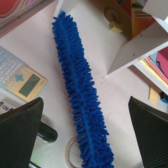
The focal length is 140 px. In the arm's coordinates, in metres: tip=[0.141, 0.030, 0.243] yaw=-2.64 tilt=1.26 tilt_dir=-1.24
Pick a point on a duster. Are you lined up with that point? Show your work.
Duster: at (80, 91)
Spot straight below the gripper: (42, 118)
Offset right in the picture ≈ 0.066 m
Offset up in the picture ≈ 0.061 m
Picture right, in the arm's axes = (cos(yaw), sin(yaw)) = (cos(-2.64), sin(-2.64)) = (-0.877, -0.481)
Picture up, in the arm's axes = (-sin(yaw), cos(yaw)) = (0.481, -0.877)
Move = offset right × picture right + offset up × picture up = 0.066 × (-0.877, -0.481) + 0.061 × (0.481, -0.877) = (-0.029, -0.085) m
Goal = tip + move = (0.141, 0.030) + (-0.029, -0.085) = (0.112, -0.055) m
Length of the move = √((-0.029)² + (-0.085)²) = 0.090 m
Lined up (within 0.02 m)? 0.090 ≥ 0.02, so no
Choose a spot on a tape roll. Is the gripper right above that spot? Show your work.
Tape roll: at (67, 154)
Spot straight below the gripper: (42, 118)
Offset right in the picture ≈ 0.070 m
Offset up in the picture ≈ -0.085 m
Picture right, in the arm's axes = (cos(yaw), sin(yaw)) = (cos(-2.64), sin(-2.64)) = (-0.877, -0.481)
Picture up, in the arm's axes = (-sin(yaw), cos(yaw)) = (0.481, -0.877)
Move = offset right × picture right + offset up × picture up = 0.070 × (-0.877, -0.481) + (-0.085) × (0.481, -0.877) = (-0.102, 0.041) m
Goal = tip + move = (0.141, 0.030) + (-0.102, 0.041) = (0.039, 0.071) m
Length of the move = √((-0.102)² + 0.041²) = 0.110 m
Lined up (within 0.02 m)? 0.110 ≥ 0.02, so no
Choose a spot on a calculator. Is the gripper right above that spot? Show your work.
Calculator: at (14, 75)
Spot straight below the gripper: (42, 118)
Offset right in the picture ≈ -0.082 m
Offset up in the picture ≈ 0.098 m
Picture right, in the arm's axes = (cos(yaw), sin(yaw)) = (cos(-2.64), sin(-2.64)) = (-0.877, -0.481)
Picture up, in the arm's axes = (-sin(yaw), cos(yaw)) = (0.481, -0.877)
Move = offset right × picture right + offset up × picture up = -0.082 × (-0.877, -0.481) + 0.098 × (0.481, -0.877) = (0.119, -0.047) m
Goal = tip + move = (0.141, 0.030) + (0.119, -0.047) = (0.260, -0.017) m
Length of the move = √(0.119² + (-0.047)²) = 0.128 m
Lined up (within 0.02 m)? 0.128 ≥ 0.02, so no
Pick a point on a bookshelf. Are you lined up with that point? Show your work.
Bookshelf: at (139, 46)
Spot straight below the gripper: (42, 118)
Offset right in the picture ≈ 0.233 m
Offset up in the picture ≈ 0.210 m
Picture right, in the arm's axes = (cos(yaw), sin(yaw)) = (cos(-2.64), sin(-2.64)) = (-0.877, -0.481)
Picture up, in the arm's axes = (-sin(yaw), cos(yaw)) = (0.481, -0.877)
Move = offset right × picture right + offset up × picture up = 0.233 × (-0.877, -0.481) + 0.210 × (0.481, -0.877) = (-0.103, -0.296) m
Goal = tip + move = (0.141, 0.030) + (-0.103, -0.296) = (0.038, -0.266) m
Length of the move = √((-0.103)² + (-0.296)²) = 0.313 m
Lined up (within 0.02 m)? 0.313 ≥ 0.02, so no
